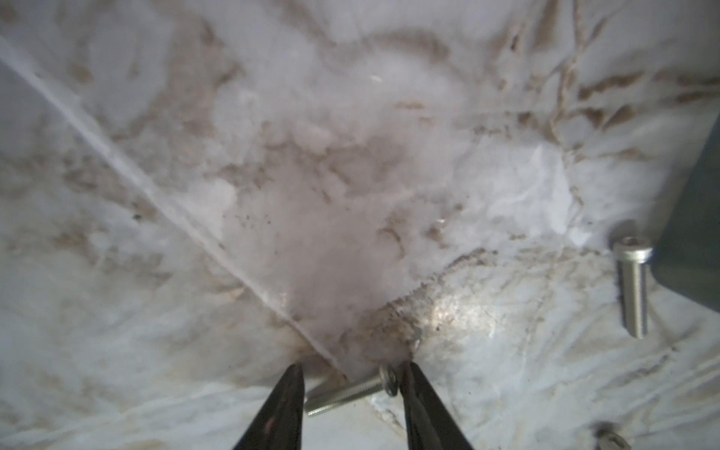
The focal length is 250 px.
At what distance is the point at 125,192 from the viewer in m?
0.079

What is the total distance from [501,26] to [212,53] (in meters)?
0.076

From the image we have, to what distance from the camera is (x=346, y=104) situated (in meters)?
0.071

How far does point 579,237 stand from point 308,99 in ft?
0.305

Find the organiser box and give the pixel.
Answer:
(698, 218)

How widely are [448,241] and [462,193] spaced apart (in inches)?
0.59

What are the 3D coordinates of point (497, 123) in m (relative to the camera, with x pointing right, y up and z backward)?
(0.040, 0.030, -0.072)

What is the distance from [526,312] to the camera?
0.292 ft

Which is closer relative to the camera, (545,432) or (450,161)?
(450,161)

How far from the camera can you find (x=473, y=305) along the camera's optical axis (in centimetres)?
8.8

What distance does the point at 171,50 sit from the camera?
0.223ft

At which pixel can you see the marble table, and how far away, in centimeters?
(273, 174), 7.7 centimeters

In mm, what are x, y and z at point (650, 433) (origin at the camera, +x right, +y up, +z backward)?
(122, -76, -104)

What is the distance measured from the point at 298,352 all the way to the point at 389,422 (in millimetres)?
48

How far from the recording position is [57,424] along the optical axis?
10.7 centimetres

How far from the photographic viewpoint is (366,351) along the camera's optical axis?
0.309ft

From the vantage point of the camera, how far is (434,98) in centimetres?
7.0

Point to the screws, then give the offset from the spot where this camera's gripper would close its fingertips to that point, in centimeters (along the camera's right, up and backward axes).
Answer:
[350, 393], offset (-0.1, -0.6, -0.4)

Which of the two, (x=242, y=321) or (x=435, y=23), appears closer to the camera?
(x=435, y=23)
